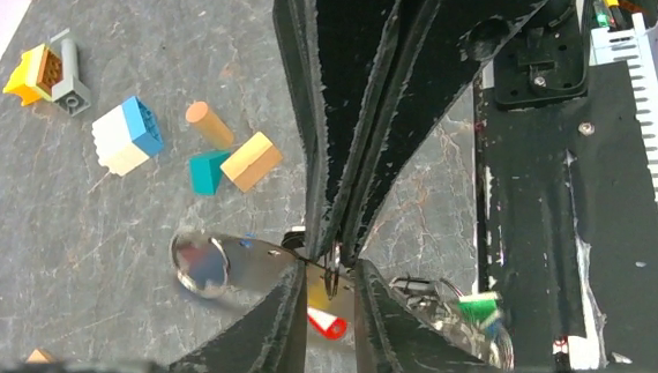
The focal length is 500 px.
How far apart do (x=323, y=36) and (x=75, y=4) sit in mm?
825

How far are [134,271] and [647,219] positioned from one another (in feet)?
1.391

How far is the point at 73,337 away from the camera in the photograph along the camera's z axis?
45.6cm

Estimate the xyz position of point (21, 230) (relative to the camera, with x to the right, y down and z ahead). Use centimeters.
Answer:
(-34.4, 4.9, 55.7)

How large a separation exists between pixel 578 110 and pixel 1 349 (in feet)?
1.858

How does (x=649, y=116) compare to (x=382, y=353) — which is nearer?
(x=382, y=353)

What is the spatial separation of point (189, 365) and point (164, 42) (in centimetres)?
62.7

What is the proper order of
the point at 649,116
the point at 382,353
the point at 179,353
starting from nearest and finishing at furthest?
the point at 382,353, the point at 649,116, the point at 179,353

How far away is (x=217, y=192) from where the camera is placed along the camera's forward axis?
481 millimetres

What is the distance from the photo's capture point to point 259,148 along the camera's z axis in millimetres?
455

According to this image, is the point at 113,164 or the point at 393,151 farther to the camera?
the point at 113,164

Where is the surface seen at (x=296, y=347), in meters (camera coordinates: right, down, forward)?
(-0.007, 0.032, 0.099)

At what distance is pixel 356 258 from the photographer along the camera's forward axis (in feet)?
0.467

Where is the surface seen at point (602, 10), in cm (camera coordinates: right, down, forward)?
(23.4, -15.0, 42.8)

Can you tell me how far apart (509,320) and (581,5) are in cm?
27.6

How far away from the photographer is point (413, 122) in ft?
0.358

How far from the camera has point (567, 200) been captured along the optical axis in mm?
355

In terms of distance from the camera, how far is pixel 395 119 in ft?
0.355

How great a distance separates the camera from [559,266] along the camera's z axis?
335mm

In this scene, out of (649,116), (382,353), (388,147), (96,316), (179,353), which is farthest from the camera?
(96,316)

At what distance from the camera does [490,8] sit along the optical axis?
0.290ft

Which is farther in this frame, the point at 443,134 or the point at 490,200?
the point at 443,134

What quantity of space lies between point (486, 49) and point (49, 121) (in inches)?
26.52
